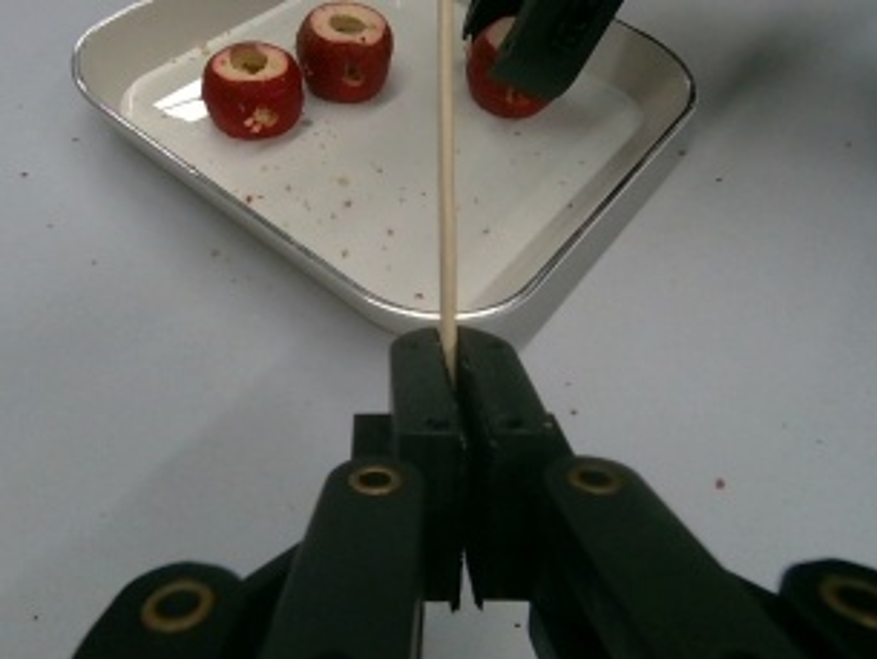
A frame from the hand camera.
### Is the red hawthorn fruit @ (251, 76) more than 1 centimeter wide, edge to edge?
Yes

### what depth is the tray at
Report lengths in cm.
About 18 centimeters from the camera.

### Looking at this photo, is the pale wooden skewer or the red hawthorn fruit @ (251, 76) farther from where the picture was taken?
It would be the red hawthorn fruit.

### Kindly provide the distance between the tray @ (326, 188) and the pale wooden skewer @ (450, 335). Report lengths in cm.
It's about 10 centimeters.

